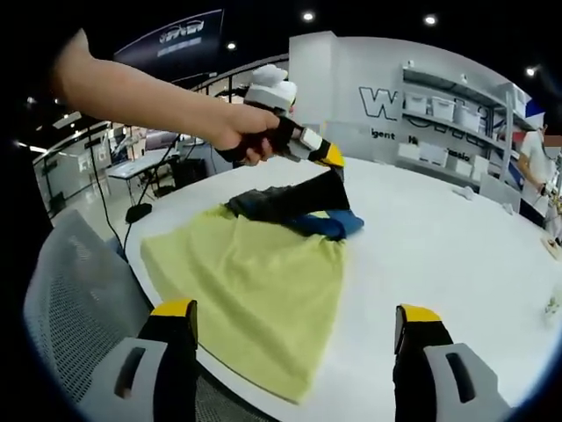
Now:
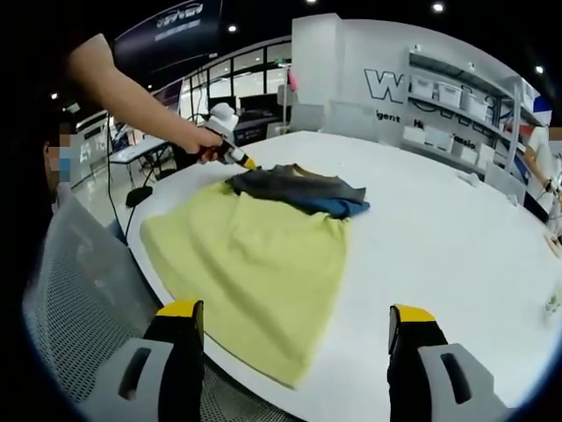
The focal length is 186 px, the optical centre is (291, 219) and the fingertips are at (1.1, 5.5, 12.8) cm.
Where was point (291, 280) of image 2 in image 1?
[289, 301]
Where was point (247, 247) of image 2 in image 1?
[246, 269]
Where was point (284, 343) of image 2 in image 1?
[287, 361]
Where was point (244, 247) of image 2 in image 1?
[243, 269]
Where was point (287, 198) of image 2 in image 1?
[283, 220]
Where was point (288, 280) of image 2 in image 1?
[287, 301]
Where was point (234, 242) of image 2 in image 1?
[233, 263]
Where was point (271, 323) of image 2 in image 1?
[273, 342]
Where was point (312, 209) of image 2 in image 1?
[308, 231]
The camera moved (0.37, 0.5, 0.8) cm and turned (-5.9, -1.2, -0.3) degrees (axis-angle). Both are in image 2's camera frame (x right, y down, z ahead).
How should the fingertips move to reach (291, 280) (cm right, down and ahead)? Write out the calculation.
In image 1: (289, 301)
Lens distortion: small
Without the rotation = (289, 301) rotated by (5.9, 1.2, 0.3) degrees = (293, 279)
Parallax in x = 293 − 291 = 2 px, too small to triangulate
Depth ≈ 21.7 cm
Right of the camera ≈ 0.0 cm
Down from the camera ≈ 7.3 cm
From the fingertips = (right, down, depth) − fingertips = (0.0, 7.3, 21.7) − (1.1, 5.5, 12.8) = (-1.1, 1.8, 8.9) cm
If I closed now, would that point be between the fingertips? no
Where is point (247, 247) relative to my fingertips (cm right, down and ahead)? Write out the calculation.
In image 1: (246, 269)
Lens distortion: small
Without the rotation = (246, 269) rotated by (5.9, 1.2, 0.3) degrees = (251, 249)
Parallax in x = 251 − 247 = 4 px, too small to triangulate
Depth ≈ 25.6 cm
Right of the camera ≈ -6.2 cm
Down from the camera ≈ 3.9 cm
From the fingertips = (right, down, depth) − fingertips = (-6.2, 3.9, 25.6) − (1.1, 5.5, 12.8) = (-7.3, -1.6, 12.8) cm
If I closed now, would that point be between the fingertips? no
